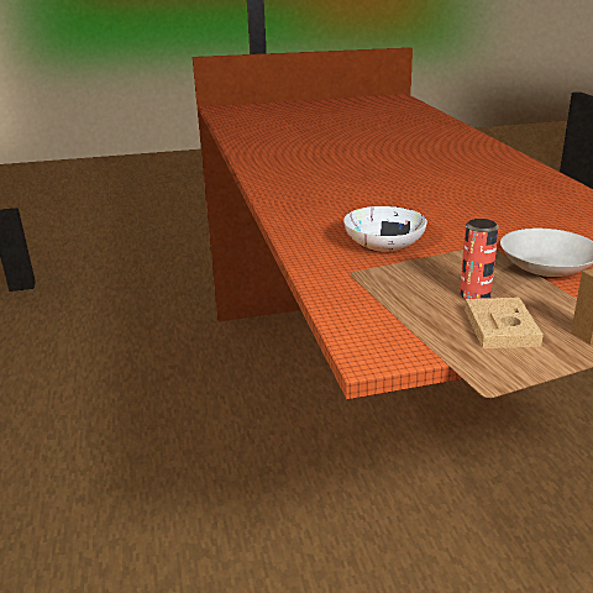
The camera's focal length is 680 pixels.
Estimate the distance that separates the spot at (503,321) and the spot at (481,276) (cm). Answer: 9.5
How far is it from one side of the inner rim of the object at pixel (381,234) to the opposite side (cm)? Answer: 15.8
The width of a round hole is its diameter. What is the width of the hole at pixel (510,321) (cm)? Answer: 3.0
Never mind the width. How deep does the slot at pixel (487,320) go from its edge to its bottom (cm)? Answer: 0.7
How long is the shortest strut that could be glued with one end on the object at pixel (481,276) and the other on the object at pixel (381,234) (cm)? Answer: 15.8
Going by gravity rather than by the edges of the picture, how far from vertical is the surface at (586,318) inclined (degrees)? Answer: 0
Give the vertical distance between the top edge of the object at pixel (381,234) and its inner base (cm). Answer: 5.0
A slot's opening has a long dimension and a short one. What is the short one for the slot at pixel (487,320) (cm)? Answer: 2.3
